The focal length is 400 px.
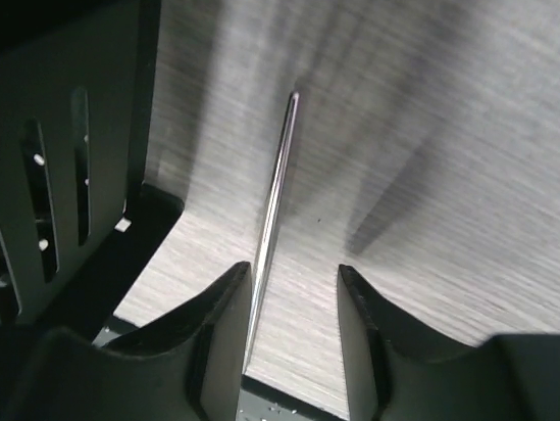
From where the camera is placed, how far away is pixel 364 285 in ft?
0.36

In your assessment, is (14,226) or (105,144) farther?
(105,144)

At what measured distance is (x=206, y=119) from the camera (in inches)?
5.05

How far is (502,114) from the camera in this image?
0.10 metres

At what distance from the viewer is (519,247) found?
12.6cm

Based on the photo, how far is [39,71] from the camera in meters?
0.07

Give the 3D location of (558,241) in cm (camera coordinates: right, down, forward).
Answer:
(8.8, 1.0, 12.0)

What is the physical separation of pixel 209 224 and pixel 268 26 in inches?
3.32

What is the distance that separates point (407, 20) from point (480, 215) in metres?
0.06

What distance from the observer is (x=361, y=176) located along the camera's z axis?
0.13 meters

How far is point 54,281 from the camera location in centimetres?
11.8

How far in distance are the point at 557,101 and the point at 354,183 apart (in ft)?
0.19

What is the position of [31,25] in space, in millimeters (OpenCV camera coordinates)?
(-43, -32, 71)

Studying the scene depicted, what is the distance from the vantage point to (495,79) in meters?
0.10

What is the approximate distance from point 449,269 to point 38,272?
0.13 m

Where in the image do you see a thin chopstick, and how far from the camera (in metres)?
[273, 199], 0.143 metres

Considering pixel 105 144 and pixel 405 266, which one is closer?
pixel 105 144

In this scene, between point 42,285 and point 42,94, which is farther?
point 42,285
